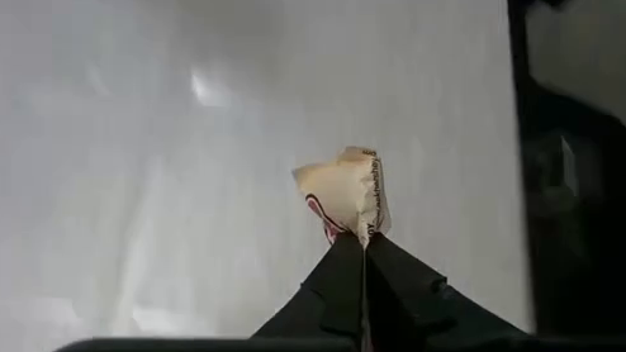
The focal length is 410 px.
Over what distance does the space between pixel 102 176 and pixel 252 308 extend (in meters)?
0.126

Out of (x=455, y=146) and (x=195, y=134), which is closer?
(x=195, y=134)

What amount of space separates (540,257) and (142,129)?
0.949ft

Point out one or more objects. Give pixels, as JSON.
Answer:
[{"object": "pale tan candy", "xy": [346, 194]}]

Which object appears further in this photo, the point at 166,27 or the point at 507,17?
the point at 507,17

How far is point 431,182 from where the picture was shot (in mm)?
295

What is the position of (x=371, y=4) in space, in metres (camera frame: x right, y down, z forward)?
(0.050, -0.145, 0.350)

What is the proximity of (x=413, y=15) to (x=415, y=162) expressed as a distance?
138 millimetres

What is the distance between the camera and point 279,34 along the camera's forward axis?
323mm

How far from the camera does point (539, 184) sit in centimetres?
31.1

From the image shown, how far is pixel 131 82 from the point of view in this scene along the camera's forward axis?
0.288 metres

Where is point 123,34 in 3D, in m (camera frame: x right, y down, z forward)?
(-0.138, -0.103, 0.302)

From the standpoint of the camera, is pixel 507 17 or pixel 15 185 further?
pixel 507 17

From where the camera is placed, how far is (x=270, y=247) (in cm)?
26.1

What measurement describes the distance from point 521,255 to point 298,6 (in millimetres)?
255

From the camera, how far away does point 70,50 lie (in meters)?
0.290

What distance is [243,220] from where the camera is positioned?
264mm

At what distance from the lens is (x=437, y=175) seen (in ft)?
0.978
